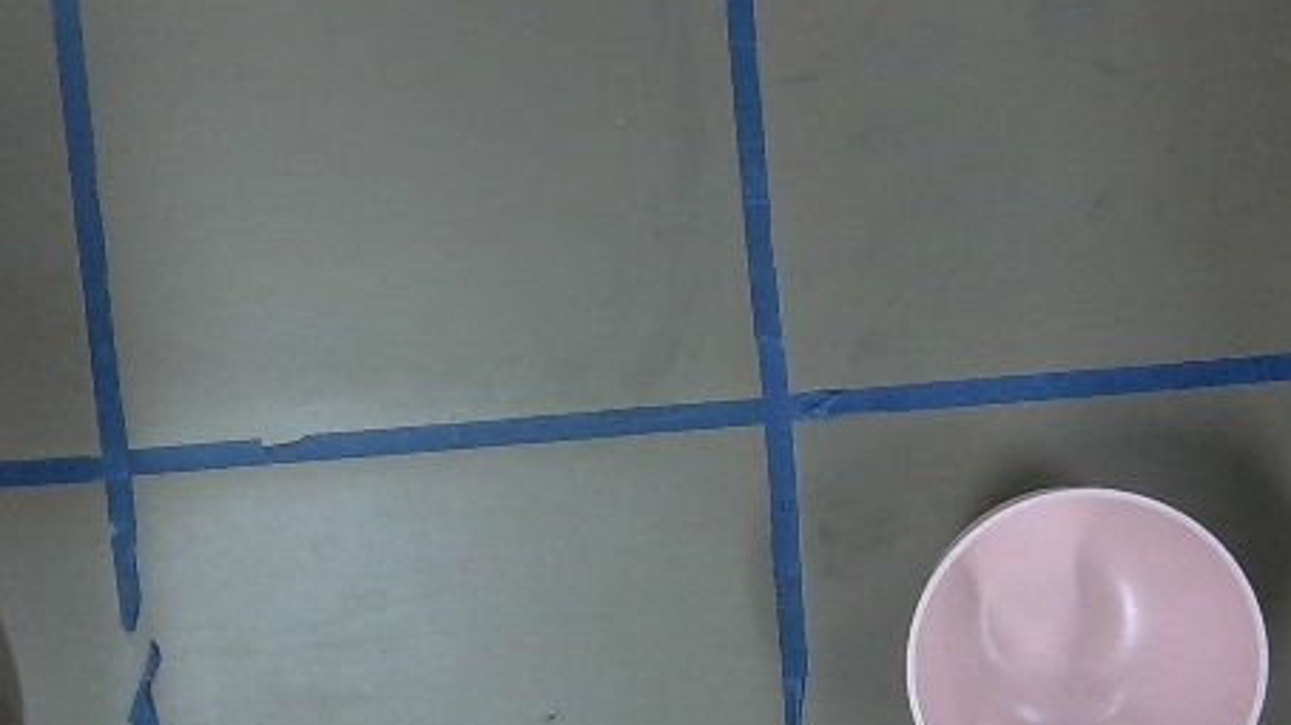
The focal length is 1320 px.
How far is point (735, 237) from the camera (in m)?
0.479
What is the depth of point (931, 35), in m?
0.474
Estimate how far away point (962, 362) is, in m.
0.483
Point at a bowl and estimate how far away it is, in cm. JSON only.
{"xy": [1087, 646], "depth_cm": 48.5}
